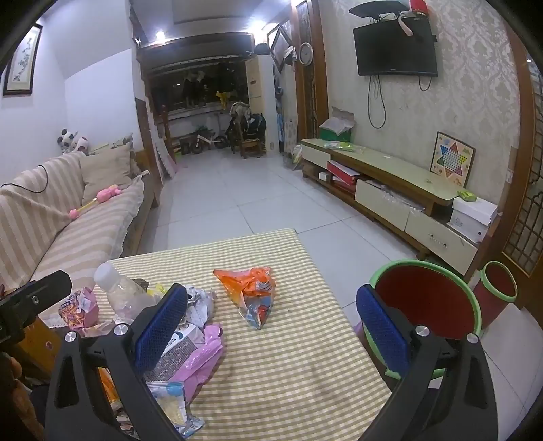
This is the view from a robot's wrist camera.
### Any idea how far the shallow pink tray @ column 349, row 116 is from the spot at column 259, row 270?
Not in view.

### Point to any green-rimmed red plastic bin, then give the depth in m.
column 428, row 299, 0.36 m

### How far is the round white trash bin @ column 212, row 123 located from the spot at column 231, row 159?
Not in the image.

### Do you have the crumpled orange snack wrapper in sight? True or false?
True.

